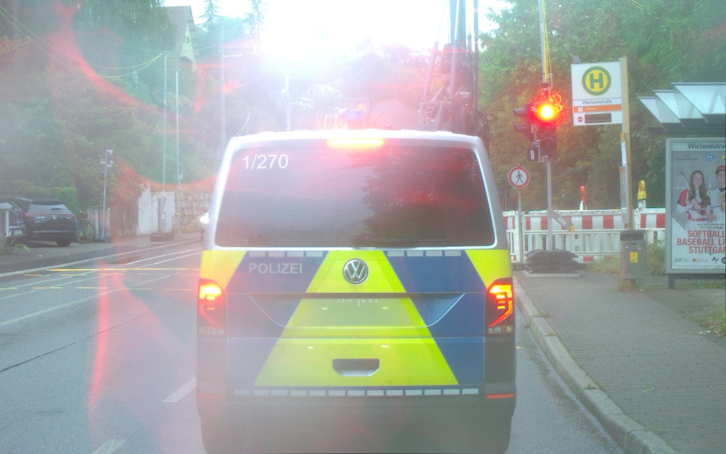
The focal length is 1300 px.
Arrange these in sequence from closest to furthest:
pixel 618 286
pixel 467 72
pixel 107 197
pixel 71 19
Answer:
pixel 618 286 → pixel 107 197 → pixel 71 19 → pixel 467 72

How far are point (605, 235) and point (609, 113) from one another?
5.32m

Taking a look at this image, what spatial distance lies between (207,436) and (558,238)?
16081mm

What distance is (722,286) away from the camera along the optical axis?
1931 centimetres

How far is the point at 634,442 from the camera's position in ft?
26.3

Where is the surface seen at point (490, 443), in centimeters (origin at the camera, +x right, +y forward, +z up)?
(73, 729, -124)

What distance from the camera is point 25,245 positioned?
3250cm

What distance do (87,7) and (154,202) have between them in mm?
7897

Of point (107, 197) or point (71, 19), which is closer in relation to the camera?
point (107, 197)

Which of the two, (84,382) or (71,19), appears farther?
(71,19)

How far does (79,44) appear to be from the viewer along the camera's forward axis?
4820 centimetres

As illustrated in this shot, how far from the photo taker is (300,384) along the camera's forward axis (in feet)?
22.9

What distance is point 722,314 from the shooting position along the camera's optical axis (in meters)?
15.2

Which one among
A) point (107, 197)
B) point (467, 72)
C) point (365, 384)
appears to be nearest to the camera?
point (365, 384)

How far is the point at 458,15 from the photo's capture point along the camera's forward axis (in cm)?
5789

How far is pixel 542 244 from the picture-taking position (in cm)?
2632

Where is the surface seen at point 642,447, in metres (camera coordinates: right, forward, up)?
(1.69, 7.77, -1.34)

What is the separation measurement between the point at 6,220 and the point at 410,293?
86.0ft

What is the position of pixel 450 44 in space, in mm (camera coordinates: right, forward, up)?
(3986, 57537, 7870)

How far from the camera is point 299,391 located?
7.00 meters

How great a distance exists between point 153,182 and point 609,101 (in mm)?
29558

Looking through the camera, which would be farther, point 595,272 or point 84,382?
point 595,272

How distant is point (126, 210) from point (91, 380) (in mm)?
32408
